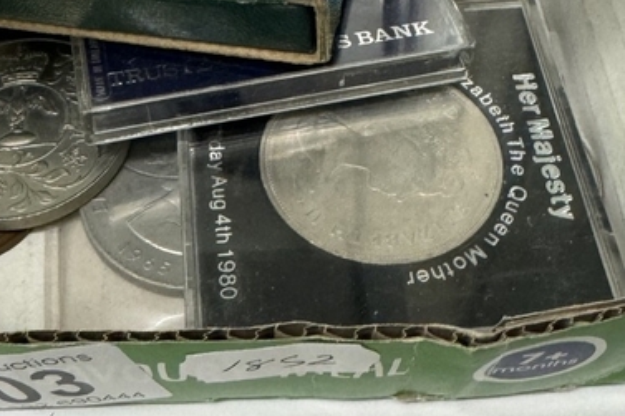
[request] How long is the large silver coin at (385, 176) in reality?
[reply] Looks like 4.0 centimeters.
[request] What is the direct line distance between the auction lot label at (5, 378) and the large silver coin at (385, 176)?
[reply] Just about 7.2 centimeters.
